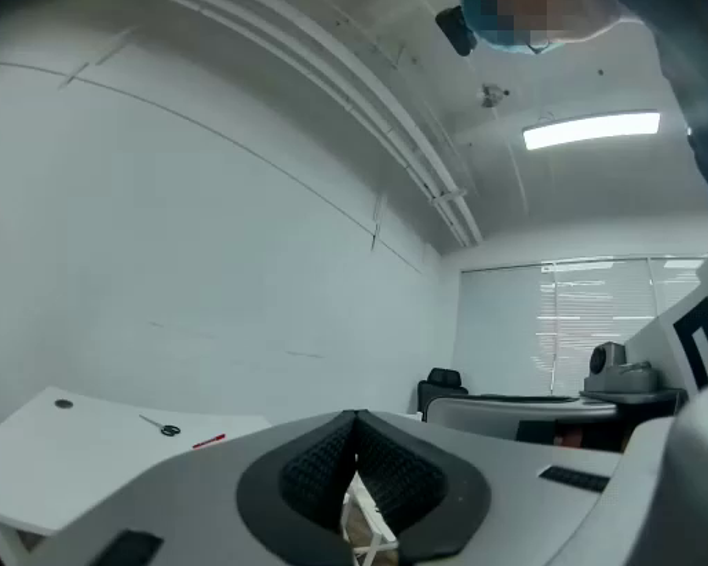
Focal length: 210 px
The nearer to the camera, of point x=350, y=243 and point x=294, y=232, is point x=294, y=232.
The distance of point x=408, y=189 from point x=331, y=214 is about 1.32 m.
In the comparison between point x=456, y=411 and point x=470, y=368, the closer to the camera is point x=456, y=411.
The camera sees point x=507, y=210 at a depth of 2.29 m.
Point x=408, y=189 is at a depth of 2.36 m.
